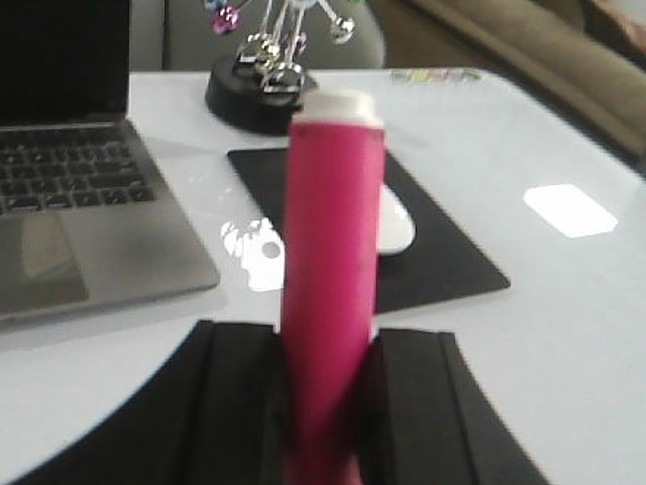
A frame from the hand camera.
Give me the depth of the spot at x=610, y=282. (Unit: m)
Around 0.592 m.
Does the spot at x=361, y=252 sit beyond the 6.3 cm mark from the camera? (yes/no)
Yes.
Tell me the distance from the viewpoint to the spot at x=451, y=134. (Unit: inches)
That's 29.4 in.
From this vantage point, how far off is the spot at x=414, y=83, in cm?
The spot at x=414, y=83 sits about 83.2 cm away.
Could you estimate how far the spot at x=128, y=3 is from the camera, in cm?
It's about 55.5 cm away.
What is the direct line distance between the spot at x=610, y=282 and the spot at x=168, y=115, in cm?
Estimated: 40.2 cm.
